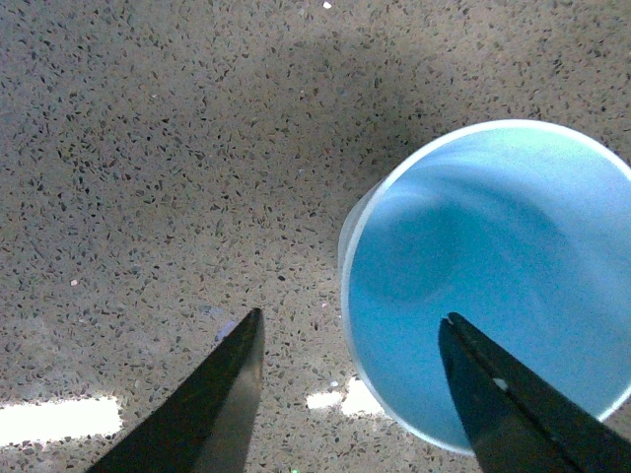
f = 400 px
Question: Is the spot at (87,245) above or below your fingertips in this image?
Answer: In the image, the spot at (87,245) is above the fingertips.

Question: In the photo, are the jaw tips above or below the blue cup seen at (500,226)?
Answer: The jaw tips appear below the blue cup seen at (500,226) in the photo.

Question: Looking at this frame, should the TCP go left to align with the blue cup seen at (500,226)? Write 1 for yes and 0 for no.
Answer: 0

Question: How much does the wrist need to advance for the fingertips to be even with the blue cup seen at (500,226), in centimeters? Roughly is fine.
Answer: Still 5 cm.

